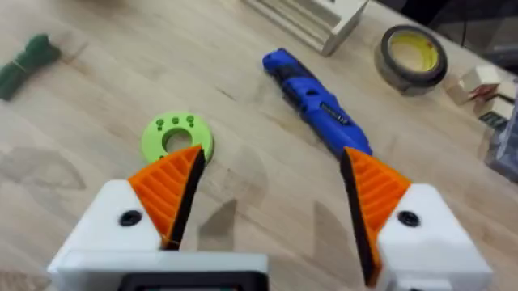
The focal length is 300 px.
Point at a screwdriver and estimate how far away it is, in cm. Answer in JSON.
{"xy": [312, 102], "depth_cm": 39.9}
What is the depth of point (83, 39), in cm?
43.9
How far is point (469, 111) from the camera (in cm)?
46.8
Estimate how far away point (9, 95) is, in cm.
38.9
